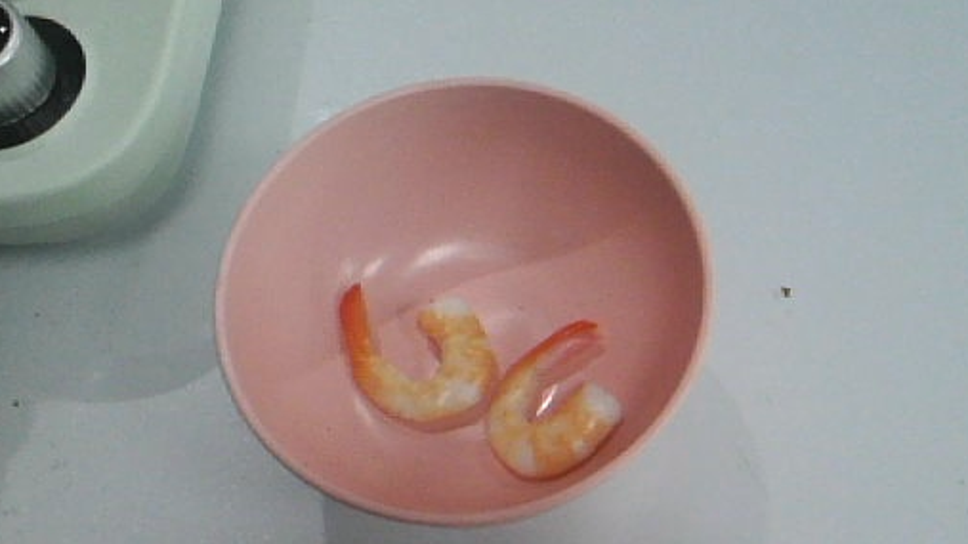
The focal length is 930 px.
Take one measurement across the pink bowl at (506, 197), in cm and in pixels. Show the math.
Actual size: about 13.5 cm
Opposite edges: (216, 302), (709, 302)
Size in the image = 709 - 216 = 493 px
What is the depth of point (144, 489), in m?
0.30
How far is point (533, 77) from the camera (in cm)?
35.6
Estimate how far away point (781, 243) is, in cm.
32.0
